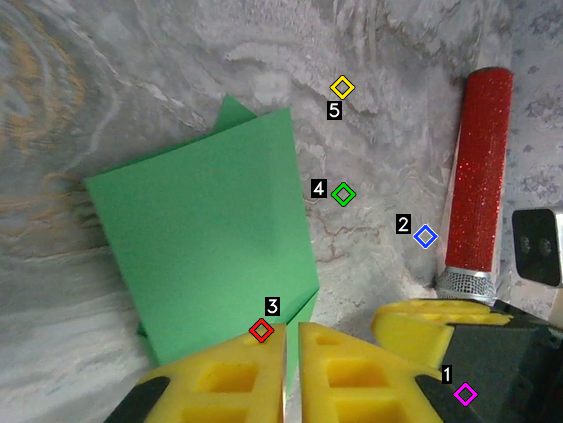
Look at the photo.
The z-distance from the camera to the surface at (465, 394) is one hundred fifty-eight millimetres.
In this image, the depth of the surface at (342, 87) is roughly one hundred ninety-four millimetres.
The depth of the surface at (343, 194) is two hundred five millimetres.
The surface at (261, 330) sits eighty-four millimetres from the camera.
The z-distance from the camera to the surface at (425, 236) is three hundred one millimetres.
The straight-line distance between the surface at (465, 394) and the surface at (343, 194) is one hundred seventeen millimetres.
